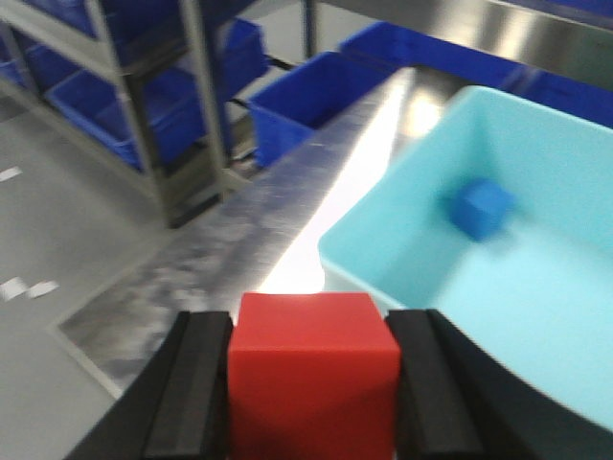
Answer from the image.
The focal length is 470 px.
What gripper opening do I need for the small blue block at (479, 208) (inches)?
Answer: 2 inches
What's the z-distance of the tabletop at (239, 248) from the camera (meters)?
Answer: 0.41 meters
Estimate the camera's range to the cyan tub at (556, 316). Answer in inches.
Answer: 14 inches
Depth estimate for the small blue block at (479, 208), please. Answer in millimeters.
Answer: 395 millimeters
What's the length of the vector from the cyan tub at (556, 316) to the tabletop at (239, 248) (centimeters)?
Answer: 25 centimeters
